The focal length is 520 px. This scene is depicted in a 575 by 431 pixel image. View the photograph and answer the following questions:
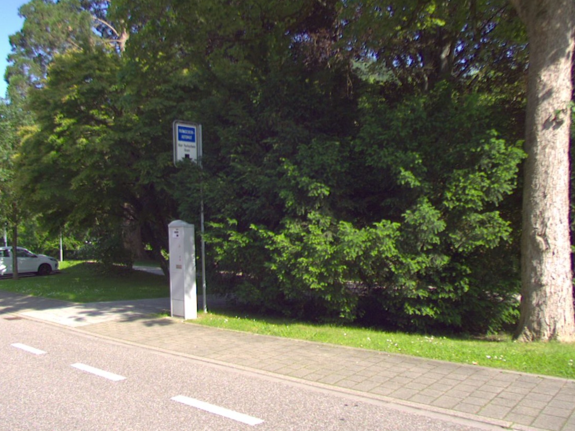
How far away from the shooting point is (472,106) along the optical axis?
24.3 ft

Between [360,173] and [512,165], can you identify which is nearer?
[512,165]

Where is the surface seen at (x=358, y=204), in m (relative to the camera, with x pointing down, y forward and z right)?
(-0.16, 8.69, 1.14)

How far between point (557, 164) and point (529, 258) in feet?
4.17

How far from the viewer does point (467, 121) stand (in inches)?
298

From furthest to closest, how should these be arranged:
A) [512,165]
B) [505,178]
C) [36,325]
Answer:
[36,325], [505,178], [512,165]

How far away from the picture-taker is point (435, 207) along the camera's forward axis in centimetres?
743

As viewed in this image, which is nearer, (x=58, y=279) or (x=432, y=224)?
(x=432, y=224)

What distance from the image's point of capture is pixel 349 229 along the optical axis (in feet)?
25.0

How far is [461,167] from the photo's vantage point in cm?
898

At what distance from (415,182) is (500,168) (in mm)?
1638

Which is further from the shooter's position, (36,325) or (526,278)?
(36,325)

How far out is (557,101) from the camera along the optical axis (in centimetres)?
733

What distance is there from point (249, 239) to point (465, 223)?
3361 millimetres

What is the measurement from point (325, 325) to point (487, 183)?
4.51 metres

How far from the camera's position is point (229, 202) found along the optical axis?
9410mm

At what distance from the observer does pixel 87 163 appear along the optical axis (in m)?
14.0

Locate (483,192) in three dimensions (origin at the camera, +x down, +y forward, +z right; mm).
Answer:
(-303, 7414, 2663)

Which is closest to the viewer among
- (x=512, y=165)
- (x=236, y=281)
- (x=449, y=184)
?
(x=512, y=165)

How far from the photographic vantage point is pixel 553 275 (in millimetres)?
7212

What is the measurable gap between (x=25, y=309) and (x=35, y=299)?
234 cm

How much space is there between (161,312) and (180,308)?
73cm

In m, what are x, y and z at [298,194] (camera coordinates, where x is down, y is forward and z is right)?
(-0.32, 8.23, 0.16)
